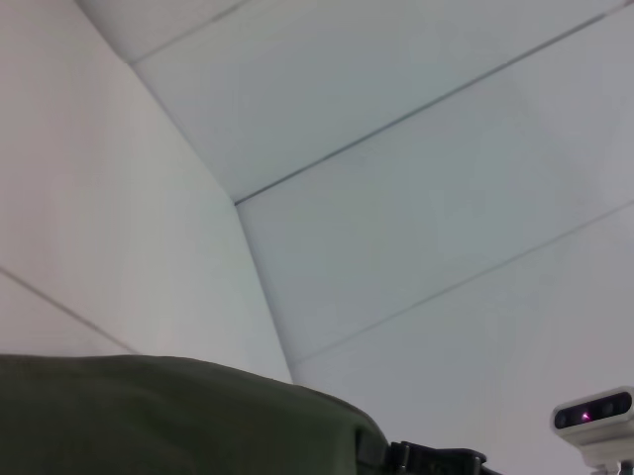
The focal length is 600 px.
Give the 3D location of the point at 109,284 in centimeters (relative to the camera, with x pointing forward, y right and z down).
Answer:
(52.9, -17.5, 3.8)

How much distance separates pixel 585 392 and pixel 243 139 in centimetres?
71.0

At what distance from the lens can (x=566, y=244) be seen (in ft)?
3.173

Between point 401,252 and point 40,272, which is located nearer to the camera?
point 40,272

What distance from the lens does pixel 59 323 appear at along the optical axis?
0.427 metres

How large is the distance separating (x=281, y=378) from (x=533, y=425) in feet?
1.233

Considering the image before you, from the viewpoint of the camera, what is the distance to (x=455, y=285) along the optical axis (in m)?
0.999

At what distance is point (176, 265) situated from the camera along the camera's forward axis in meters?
0.720

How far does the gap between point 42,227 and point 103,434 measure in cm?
21.5

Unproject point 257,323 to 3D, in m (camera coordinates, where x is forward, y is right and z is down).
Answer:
(0.967, -0.085, 0.131)

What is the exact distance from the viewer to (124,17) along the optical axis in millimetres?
878

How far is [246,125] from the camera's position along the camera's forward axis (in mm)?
1110

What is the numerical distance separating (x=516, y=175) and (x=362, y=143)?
0.311 meters

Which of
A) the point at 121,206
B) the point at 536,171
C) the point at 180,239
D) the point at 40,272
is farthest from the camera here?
the point at 536,171

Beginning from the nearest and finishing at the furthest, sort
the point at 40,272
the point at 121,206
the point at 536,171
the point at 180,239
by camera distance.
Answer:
the point at 40,272 → the point at 121,206 → the point at 180,239 → the point at 536,171

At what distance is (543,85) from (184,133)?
657 mm

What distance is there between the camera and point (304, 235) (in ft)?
3.816

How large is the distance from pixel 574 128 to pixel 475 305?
36.6 cm

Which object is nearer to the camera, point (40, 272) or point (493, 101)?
point (40, 272)

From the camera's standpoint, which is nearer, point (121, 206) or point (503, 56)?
point (121, 206)

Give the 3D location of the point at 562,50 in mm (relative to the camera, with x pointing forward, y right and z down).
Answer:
(1135, 469, -356)

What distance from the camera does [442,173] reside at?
111.1 cm

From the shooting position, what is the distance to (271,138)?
45.50 inches
